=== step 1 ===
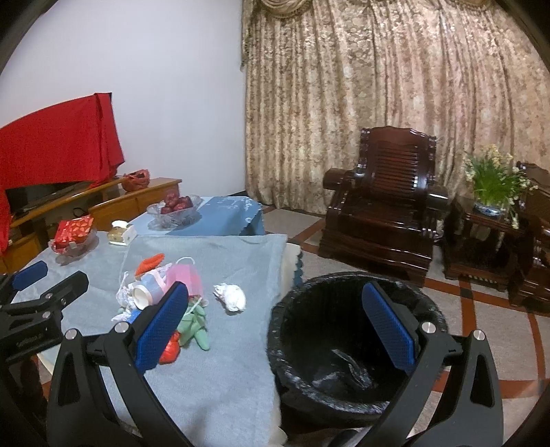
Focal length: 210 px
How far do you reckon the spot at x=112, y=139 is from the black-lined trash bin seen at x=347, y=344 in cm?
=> 175.4 centimetres
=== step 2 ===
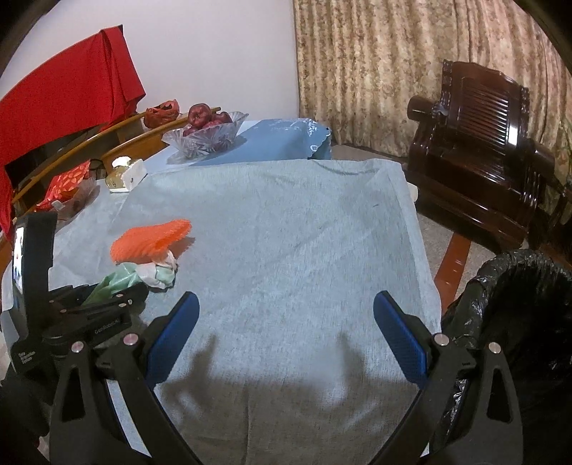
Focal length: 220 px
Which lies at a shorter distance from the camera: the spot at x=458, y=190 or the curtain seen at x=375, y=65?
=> the spot at x=458, y=190
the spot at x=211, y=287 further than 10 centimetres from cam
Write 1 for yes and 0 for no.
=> 1
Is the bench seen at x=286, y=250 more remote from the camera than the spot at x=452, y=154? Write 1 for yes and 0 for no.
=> 0
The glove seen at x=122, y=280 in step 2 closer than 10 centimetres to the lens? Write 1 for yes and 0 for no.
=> 0
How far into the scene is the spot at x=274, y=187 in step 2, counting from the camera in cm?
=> 33.1 centimetres
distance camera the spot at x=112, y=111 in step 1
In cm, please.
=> 102.0 centimetres
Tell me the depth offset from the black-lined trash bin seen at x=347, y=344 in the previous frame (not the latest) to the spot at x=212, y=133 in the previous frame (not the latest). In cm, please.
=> 173.3 centimetres
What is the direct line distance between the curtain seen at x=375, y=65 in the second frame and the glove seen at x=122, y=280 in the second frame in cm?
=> 214.5 centimetres
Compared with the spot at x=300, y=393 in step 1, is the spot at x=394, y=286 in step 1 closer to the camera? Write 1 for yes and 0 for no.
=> 0
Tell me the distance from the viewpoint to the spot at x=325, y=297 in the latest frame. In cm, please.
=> 18.4 centimetres
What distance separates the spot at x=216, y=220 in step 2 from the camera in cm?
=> 29.3 centimetres
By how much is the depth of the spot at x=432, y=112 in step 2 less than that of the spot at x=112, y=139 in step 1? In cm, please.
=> 33.3 centimetres
